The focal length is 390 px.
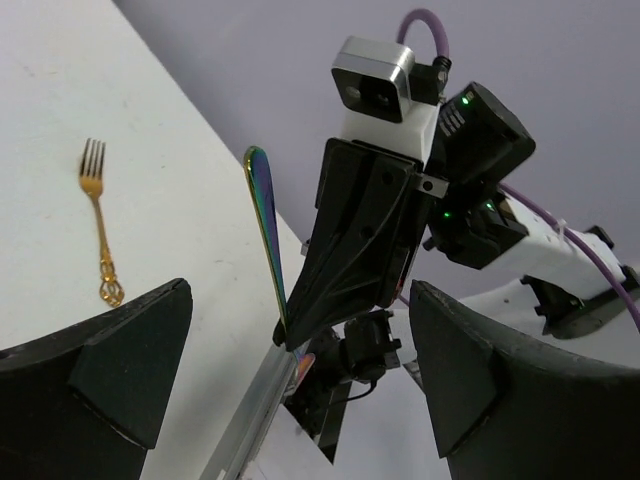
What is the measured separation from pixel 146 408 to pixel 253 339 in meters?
0.452

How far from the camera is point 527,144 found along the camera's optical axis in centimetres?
27.5

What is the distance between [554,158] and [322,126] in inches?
15.83

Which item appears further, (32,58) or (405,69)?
(32,58)

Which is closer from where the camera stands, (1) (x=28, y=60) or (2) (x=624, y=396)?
(2) (x=624, y=396)

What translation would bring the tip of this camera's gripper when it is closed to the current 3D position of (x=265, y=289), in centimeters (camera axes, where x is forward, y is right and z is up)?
(47.8, -7.0, -5.6)

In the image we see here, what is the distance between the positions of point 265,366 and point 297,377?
50mm

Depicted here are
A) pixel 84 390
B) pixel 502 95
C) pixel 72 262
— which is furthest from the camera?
pixel 502 95

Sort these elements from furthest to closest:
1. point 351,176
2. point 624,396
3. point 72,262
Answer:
point 72,262 → point 351,176 → point 624,396

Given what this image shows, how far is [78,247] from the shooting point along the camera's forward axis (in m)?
0.410

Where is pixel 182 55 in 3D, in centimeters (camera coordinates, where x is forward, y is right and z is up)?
(75.1, -25.1, 36.3)

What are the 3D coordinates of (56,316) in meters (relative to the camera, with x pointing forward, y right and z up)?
(0.360, -0.237, -0.067)

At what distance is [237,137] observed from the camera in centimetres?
79.2

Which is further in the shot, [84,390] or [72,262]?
[72,262]

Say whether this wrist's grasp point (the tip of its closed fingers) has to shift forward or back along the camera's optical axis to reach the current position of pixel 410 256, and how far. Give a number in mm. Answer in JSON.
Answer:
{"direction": "forward", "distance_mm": 107}

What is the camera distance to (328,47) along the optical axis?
68.6 centimetres

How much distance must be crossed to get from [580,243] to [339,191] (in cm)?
31.7

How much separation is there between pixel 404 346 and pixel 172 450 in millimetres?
304

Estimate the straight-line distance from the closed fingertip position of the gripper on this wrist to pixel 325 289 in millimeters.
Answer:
77

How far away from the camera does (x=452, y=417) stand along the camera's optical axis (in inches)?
3.94

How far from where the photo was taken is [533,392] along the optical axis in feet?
0.205

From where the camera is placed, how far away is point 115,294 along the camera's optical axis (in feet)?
1.365

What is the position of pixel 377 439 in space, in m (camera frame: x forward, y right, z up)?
(0.666, 0.111, -0.334)

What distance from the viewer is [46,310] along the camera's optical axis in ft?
1.165

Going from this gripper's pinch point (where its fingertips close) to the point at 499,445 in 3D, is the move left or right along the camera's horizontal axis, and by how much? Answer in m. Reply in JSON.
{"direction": "right", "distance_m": 0.041}

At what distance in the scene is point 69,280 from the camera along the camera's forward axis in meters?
0.385

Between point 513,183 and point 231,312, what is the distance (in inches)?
20.27
